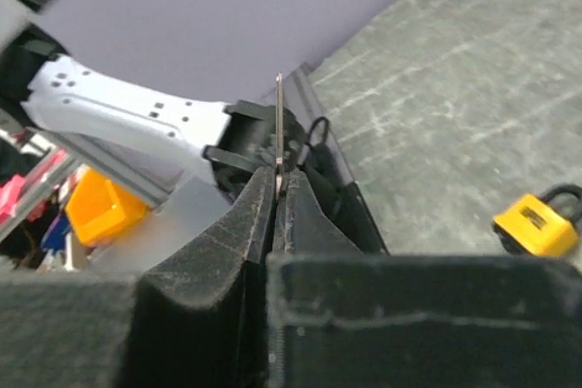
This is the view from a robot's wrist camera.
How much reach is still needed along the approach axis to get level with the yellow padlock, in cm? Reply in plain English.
Approx. 9.1 centimeters.
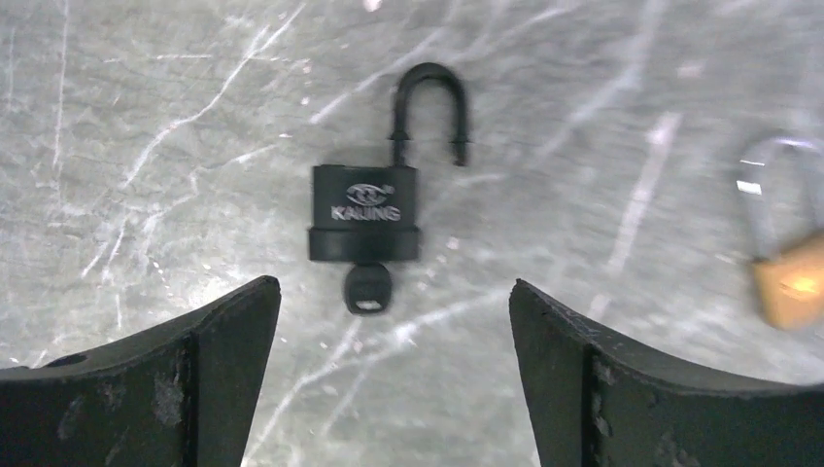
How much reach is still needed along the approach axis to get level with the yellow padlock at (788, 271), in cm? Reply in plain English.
Approx. 6.3 centimeters.
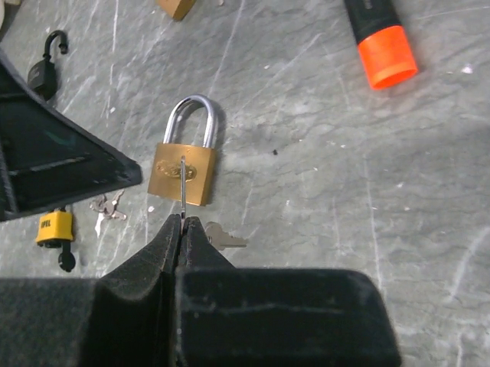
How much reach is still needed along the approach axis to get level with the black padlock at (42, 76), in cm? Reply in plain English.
Approx. 34.1 centimeters.
